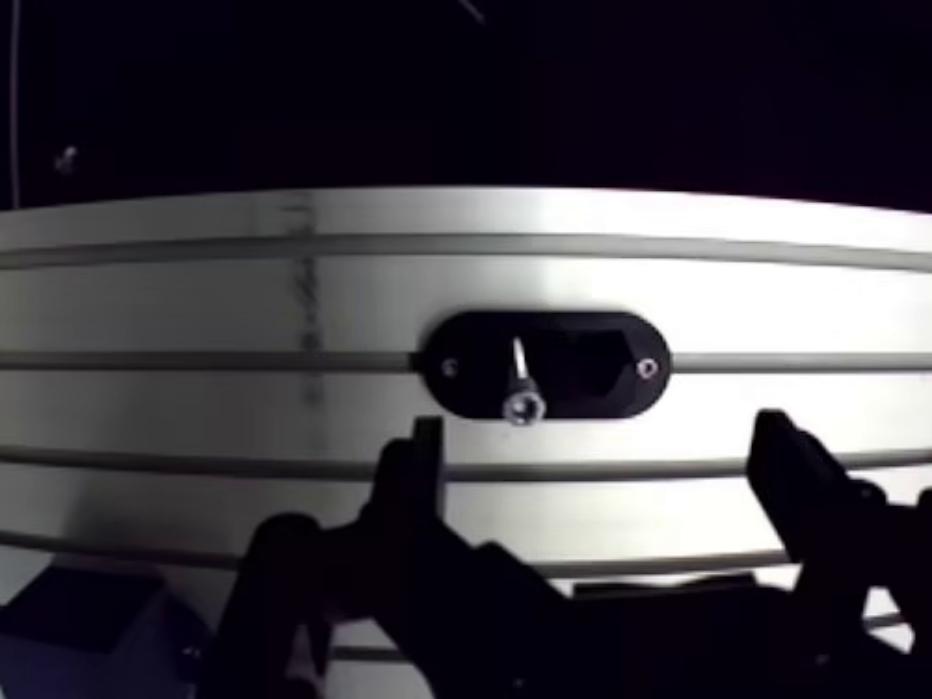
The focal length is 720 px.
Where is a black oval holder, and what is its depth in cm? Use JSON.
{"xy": [594, 354], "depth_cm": 28.5}
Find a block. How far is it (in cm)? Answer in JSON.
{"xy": [73, 621], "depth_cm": 27.7}
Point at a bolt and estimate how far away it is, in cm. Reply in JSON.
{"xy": [519, 382], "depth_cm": 25.7}
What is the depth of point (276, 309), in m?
0.298
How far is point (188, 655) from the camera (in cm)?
31.9
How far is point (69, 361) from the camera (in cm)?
30.7
